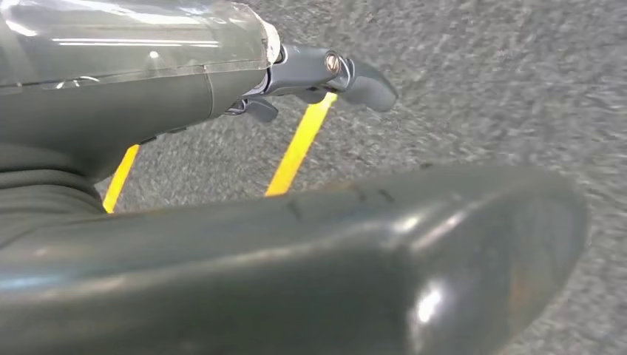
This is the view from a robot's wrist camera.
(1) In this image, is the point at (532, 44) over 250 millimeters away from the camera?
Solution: Yes.
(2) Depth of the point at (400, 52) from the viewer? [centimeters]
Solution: Approximately 53.3 centimeters.
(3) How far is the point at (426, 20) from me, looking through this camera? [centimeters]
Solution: The point at (426, 20) sits about 52.1 centimeters away.
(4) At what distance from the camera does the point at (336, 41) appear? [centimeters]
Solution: The depth is 56.9 centimeters.
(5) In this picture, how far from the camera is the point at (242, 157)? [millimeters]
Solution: The camera is 626 millimeters from the point at (242, 157).
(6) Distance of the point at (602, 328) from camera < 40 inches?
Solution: Yes.
